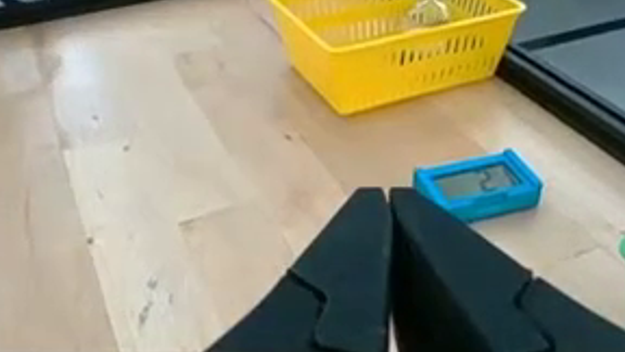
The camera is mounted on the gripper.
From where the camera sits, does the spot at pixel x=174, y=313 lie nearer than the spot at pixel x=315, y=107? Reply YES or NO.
YES
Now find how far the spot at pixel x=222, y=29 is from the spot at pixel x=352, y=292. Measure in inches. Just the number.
20.9
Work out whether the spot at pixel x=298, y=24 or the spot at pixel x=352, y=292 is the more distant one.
spot at pixel x=298, y=24
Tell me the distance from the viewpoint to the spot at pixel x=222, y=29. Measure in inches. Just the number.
22.8
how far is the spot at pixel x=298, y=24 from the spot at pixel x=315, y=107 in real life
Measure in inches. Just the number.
2.3
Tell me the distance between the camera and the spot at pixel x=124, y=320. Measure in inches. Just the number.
13.1
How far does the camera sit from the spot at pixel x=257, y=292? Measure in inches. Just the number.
13.6
